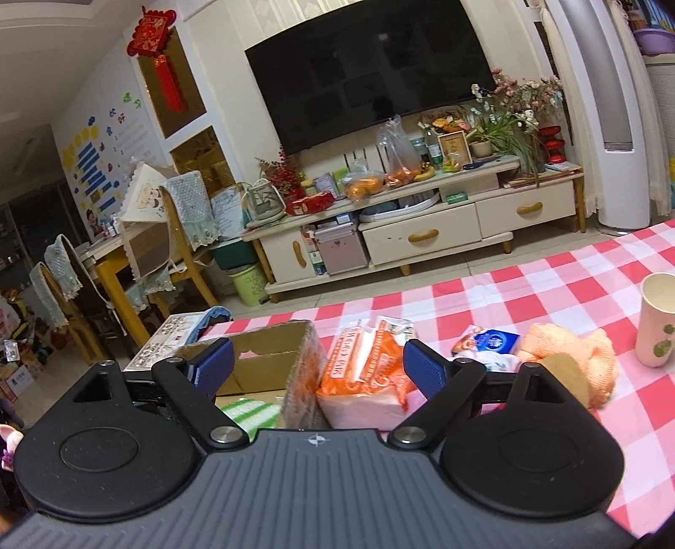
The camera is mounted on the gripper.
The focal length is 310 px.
Give the 3D distance separating the orange towel at [568, 351] and the orange tissue pack at [363, 372]. Report lengths in metres. Number only.
0.18
Is the surface at [347, 198] more in the foreground than the box wall at [302, 372]? Write 1 for yes and 0 for no.
0
Is the orange tissue pack at [363, 372] less than 0.1 m away from where the picture was taken? Write 1 for yes and 0 for no.
0
Camera distance of the orange towel at [568, 351]? Report lengths in metres. Number only.
0.19
Quick one: depth of the surface at [189, 156]? Report lengths in metres. Number only.
1.71
I need to know: is the blue-and-white packet at [490, 340] over 0.6 m from the camera? Write 1 for yes and 0 for no.
0
